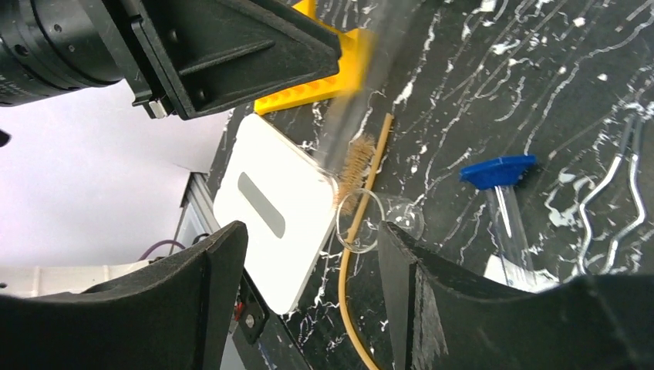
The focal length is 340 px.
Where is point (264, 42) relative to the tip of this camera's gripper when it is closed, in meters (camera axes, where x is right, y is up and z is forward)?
(-0.024, 0.090, 0.017)

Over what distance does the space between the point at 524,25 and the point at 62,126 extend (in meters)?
0.701

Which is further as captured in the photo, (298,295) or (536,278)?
(298,295)

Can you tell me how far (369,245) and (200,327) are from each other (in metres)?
0.292

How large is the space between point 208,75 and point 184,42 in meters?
0.018

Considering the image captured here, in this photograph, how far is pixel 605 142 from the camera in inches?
9.03

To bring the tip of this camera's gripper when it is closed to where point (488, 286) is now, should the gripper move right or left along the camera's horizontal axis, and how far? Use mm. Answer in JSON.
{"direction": "right", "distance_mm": 43}

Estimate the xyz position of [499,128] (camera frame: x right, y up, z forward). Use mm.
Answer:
(146, 51, 283)

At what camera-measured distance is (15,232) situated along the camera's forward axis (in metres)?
0.629

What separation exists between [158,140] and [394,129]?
0.532m

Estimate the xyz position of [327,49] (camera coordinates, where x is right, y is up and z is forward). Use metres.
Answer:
(0.000, 0.071, 0.170)

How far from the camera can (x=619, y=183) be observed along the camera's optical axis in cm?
22.2

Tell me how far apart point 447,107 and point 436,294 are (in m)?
0.282

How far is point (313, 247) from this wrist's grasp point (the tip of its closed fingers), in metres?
0.287

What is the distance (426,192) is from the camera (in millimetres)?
329

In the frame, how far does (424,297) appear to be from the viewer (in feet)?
0.270

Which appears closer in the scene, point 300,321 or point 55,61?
point 55,61

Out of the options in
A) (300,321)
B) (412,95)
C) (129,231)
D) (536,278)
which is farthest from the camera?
(129,231)

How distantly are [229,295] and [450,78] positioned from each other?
0.292m

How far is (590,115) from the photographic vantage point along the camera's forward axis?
23.7cm

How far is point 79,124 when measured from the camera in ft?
1.948

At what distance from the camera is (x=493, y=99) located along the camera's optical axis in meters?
0.289

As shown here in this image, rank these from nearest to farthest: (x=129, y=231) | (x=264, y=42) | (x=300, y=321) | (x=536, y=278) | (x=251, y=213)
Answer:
(x=264, y=42) < (x=536, y=278) < (x=300, y=321) < (x=251, y=213) < (x=129, y=231)

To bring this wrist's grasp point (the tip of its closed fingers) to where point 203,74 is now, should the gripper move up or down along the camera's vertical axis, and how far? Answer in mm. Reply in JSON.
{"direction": "up", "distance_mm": 77}

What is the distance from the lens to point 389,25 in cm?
38.6

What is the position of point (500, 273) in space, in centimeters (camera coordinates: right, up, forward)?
(14.0, -6.9, 26.8)
